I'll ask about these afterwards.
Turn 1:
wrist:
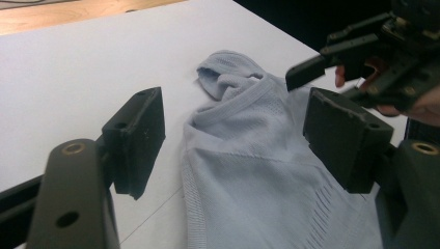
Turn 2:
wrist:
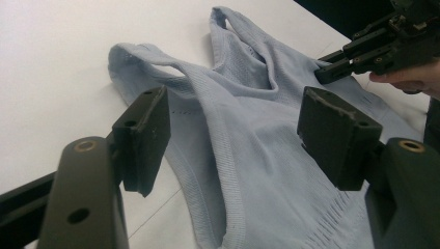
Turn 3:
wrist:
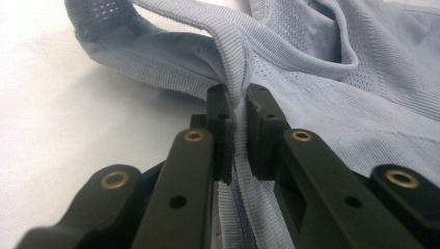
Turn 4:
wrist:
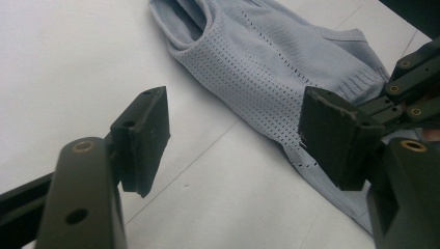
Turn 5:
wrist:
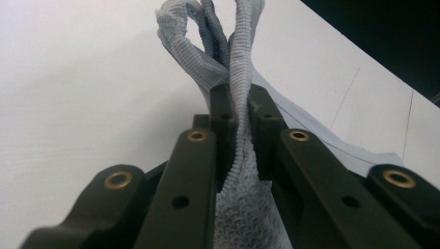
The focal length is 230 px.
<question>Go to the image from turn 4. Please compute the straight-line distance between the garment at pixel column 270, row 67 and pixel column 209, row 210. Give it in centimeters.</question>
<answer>11.4 cm</answer>
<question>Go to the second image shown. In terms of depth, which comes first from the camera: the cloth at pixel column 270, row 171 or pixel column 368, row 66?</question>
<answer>the cloth at pixel column 270, row 171</answer>
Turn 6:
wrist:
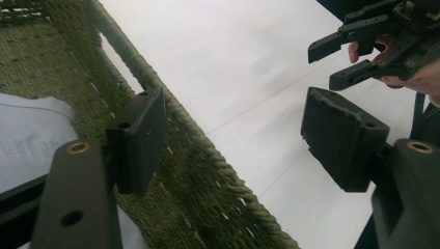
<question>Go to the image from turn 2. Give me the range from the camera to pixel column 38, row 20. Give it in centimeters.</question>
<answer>23.3 cm</answer>
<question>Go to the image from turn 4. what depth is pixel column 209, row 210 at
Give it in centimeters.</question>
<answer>14.6 cm</answer>
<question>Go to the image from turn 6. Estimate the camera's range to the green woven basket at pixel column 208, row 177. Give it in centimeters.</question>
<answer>13.1 cm</answer>
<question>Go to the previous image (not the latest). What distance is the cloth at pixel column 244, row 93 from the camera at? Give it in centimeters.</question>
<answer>10.4 cm</answer>
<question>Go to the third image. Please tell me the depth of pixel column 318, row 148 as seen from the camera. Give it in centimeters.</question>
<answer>7.1 cm</answer>
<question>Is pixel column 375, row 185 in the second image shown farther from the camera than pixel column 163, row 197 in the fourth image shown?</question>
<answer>no</answer>
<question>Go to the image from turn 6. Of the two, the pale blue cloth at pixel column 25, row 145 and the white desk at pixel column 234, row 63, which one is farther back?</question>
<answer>the white desk</answer>
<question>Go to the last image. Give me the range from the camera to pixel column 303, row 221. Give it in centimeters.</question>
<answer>24.7 cm</answer>
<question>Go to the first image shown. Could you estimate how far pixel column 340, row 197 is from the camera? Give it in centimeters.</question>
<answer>24.6 cm</answer>
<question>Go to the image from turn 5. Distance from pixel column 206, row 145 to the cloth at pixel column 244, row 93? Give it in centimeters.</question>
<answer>3.9 cm</answer>
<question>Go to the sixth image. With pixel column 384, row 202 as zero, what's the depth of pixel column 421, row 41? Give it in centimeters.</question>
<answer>14.5 cm</answer>
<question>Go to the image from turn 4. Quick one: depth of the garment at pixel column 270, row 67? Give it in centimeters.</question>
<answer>17.3 cm</answer>
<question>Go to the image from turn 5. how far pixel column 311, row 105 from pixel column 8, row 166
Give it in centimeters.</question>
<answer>25.9 cm</answer>
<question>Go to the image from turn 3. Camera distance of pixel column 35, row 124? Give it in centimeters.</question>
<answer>11.6 cm</answer>
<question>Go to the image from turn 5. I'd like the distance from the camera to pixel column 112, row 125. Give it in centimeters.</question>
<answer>15.8 cm</answer>
